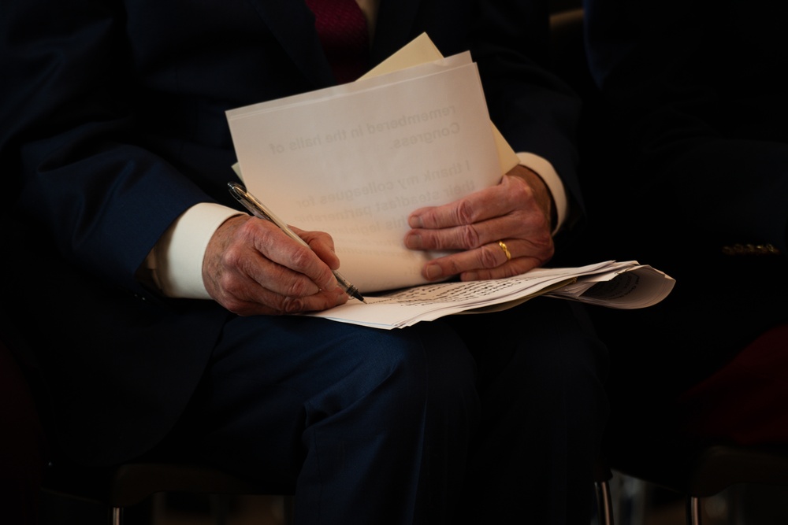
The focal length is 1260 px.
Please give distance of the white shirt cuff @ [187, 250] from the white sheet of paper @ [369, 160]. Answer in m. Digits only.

0.168

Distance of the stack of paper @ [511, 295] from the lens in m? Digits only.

0.924

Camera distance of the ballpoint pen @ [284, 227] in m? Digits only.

0.954

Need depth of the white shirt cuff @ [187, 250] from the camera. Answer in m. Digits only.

1.021

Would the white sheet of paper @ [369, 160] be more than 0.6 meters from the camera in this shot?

Yes

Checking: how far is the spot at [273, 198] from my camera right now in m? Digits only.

1.042

